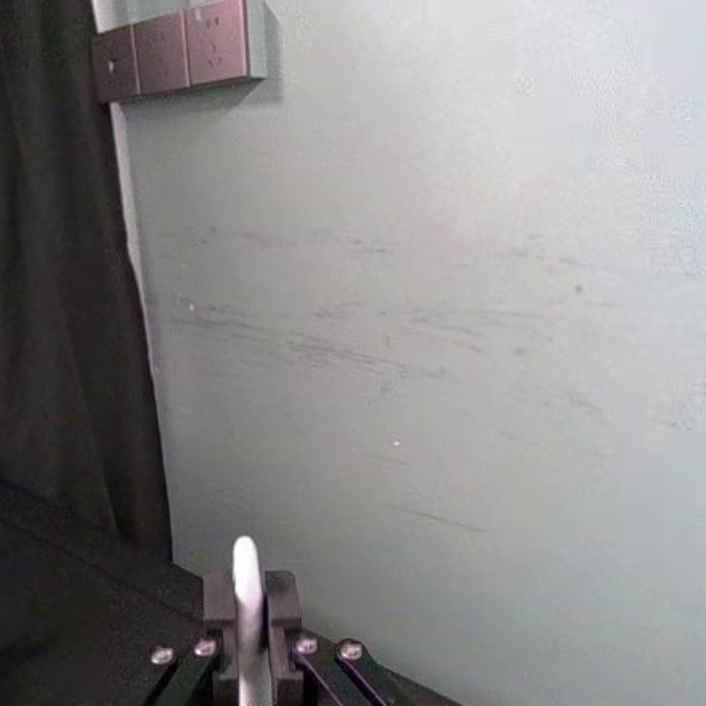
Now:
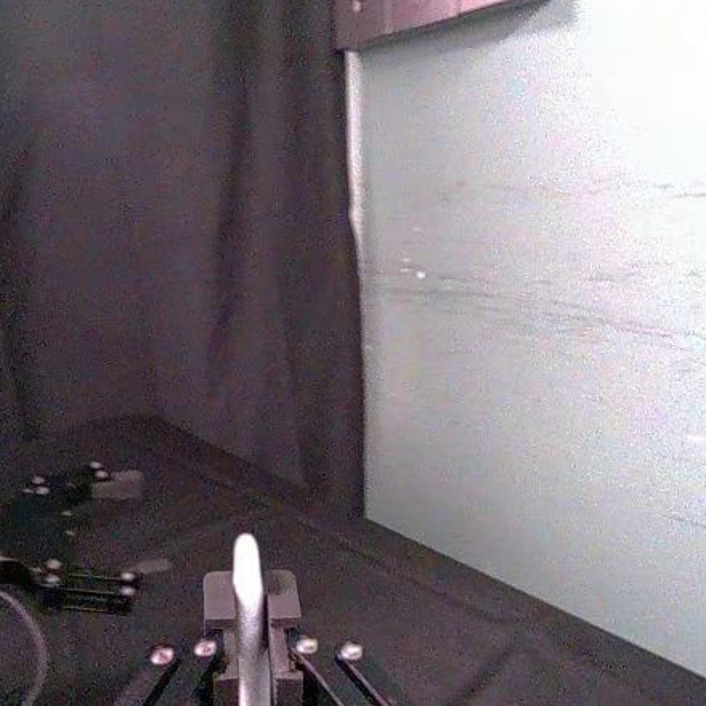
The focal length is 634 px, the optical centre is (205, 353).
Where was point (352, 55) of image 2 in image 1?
[115, 107]
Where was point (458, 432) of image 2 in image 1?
[233, 442]
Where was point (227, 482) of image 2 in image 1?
[13, 521]
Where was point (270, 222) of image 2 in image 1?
[52, 262]
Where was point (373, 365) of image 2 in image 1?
[162, 384]
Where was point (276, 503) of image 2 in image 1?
[53, 539]
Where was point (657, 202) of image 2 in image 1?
[353, 254]
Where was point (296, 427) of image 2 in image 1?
[97, 447]
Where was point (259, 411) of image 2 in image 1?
[61, 436]
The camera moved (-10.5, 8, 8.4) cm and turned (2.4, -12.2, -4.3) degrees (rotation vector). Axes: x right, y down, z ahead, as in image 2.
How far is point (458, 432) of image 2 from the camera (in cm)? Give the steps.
In image 1: (233, 442)
Lens distortion: small
Without the rotation = (233, 442) rotated by (-2.4, 12.2, 4.3) degrees = (364, 480)
Shift in x = 364 - 458 = -94 px
Pixels from centre = 364 - 205 = 159 px
Depth = (focal length * move right - pixels from centre * move ahead) / shift = (634 * (-10.5) - 159 * 8.4) / (-94) = (-6657 - 1335.6) / (-94) = -7992.6 / (-94) = 85.0 cm
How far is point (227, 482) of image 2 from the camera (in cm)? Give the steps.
In image 1: (13, 521)
Lens distortion: small
Without the rotation = (13, 521) rotated by (-2.4, 12.2, 4.3) degrees = (140, 533)
Shift in x = 140 - 227 = -87 px
Pixels from centre = 140 - 205 = -65 px
Depth = (focal length * move right - pixels from centre * move ahead) / shift = (634 * (-10.5) - (-65) * 8.4) / (-87) = (-6657 - (-546)) / (-87) = -6111 / (-87) = 70.2 cm
